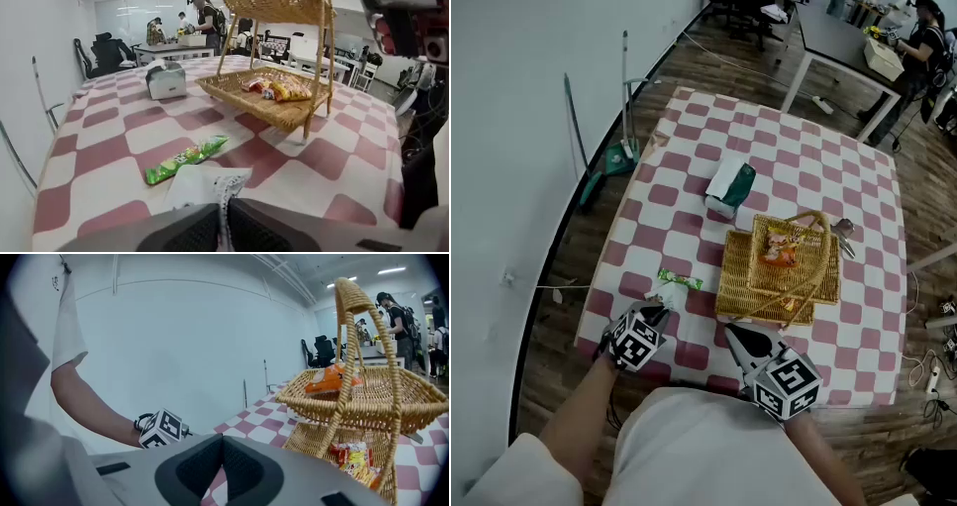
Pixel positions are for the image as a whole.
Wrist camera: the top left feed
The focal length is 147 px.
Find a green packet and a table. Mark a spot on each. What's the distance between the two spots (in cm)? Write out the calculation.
Green packet: at (185, 160), depth ~ 16.6 cm
Table: at (102, 147), depth ~ 19.5 cm
Offset across the image ~ 14.5 cm
Depth offset = 19.5 - 16.6 = 2.9 cm
Distance = sqrt(offset across the image**2 + depth offset**2) = sqrt(14.5**2 + 2.9**2) = 14.8 cm
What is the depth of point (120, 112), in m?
0.289
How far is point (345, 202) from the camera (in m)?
0.130
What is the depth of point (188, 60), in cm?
81.3
